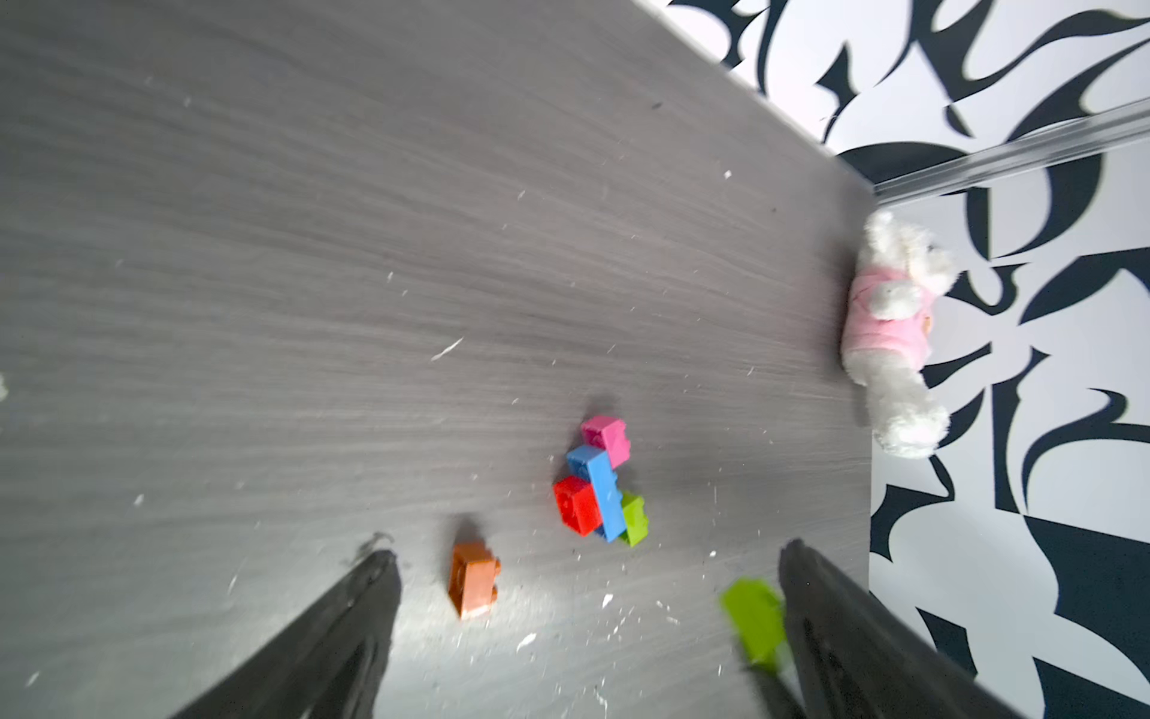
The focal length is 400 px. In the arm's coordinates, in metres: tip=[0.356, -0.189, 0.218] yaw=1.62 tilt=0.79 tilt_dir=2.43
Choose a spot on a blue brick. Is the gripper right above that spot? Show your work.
Blue brick: at (589, 462)
Going straight down, the gripper lands at: (407, 452)
Gap right in the image ≈ 0.120 m
Gap up in the image ≈ -0.016 m
Image right, in the arm's axes = (cos(yaw), sin(yaw)) = (cos(1.62), sin(1.62)) = (-0.049, 0.999)
Image up, in the arm's axes = (-sin(yaw), cos(yaw)) = (-0.999, -0.049)
Move = gap right · image right + gap up · image up = 0.120 · (-0.049, 0.999) + (-0.016) · (-0.999, -0.049) = (0.010, 0.121) m
Goal = tip + move = (0.356, -0.189) + (0.010, 0.121) = (0.366, -0.068) m
Length of the move = √(0.010² + 0.121²) = 0.121 m
Lined up (within 0.02 m)? 0.121 ≥ 0.02, so no
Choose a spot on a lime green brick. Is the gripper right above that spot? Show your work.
Lime green brick: at (632, 503)
Going straight down, the gripper lands at: (407, 452)
Gap right in the image ≈ 0.163 m
Gap up in the image ≈ -0.050 m
Image right, in the arm's axes = (cos(yaw), sin(yaw)) = (cos(1.62), sin(1.62)) = (-0.049, 0.999)
Image up, in the arm's axes = (-sin(yaw), cos(yaw)) = (-0.999, -0.049)
Move = gap right · image right + gap up · image up = 0.163 · (-0.049, 0.999) + (-0.050) · (-0.999, -0.049) = (0.042, 0.165) m
Goal = tip + move = (0.356, -0.189) + (0.042, 0.165) = (0.398, -0.024) m
Length of the move = √(0.042² + 0.165²) = 0.170 m
Lined up (within 0.02 m)? 0.170 ≥ 0.02, so no
